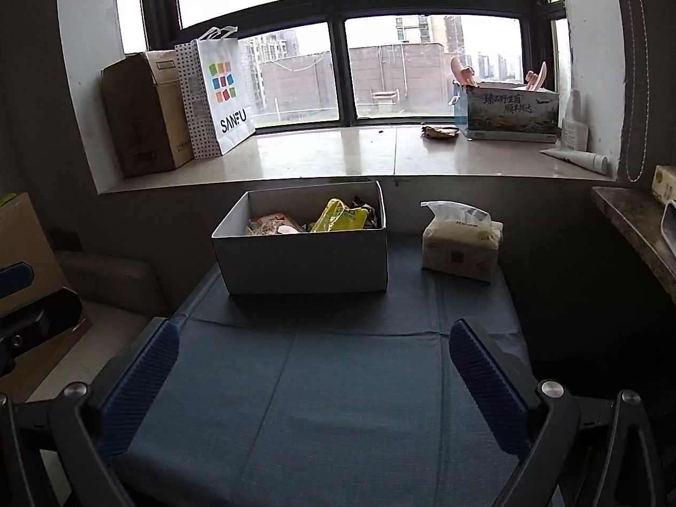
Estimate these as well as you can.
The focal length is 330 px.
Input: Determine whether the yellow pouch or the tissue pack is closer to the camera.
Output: The tissue pack
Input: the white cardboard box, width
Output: 286 mm
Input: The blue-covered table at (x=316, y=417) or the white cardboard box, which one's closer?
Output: The blue-covered table
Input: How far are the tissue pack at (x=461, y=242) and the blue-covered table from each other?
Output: 356 mm
